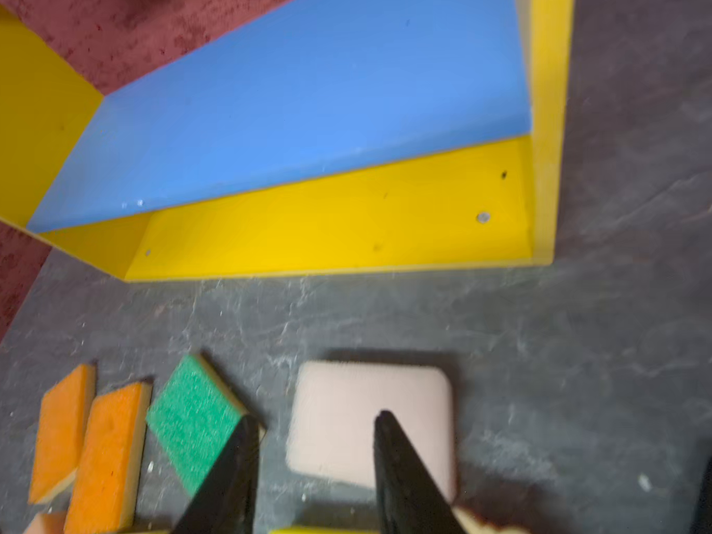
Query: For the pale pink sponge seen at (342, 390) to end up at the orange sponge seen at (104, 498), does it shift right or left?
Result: Left
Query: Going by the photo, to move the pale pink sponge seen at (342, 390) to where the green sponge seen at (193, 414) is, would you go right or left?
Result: Left
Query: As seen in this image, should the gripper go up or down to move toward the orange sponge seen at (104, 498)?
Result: Down
